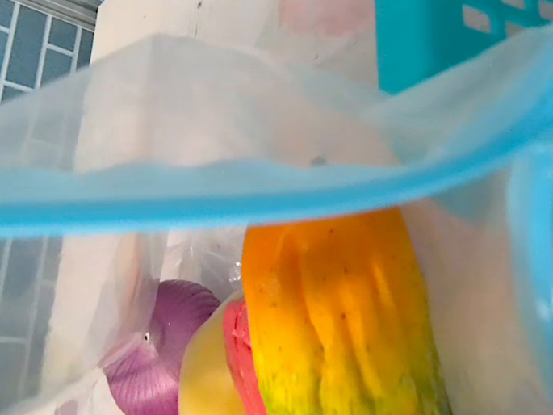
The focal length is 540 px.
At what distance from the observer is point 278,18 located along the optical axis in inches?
13.88

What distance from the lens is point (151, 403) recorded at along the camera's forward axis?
293 millimetres

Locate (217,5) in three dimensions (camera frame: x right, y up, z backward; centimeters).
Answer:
(-4.7, 15.1, -42.2)

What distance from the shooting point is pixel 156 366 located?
292mm

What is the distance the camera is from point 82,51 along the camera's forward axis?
72.4 centimetres

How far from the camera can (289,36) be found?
0.339 m

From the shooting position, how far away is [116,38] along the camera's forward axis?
604mm

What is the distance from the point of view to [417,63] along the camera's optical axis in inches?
4.67

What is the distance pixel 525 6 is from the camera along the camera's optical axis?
0.141 meters

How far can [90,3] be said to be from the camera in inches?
28.03
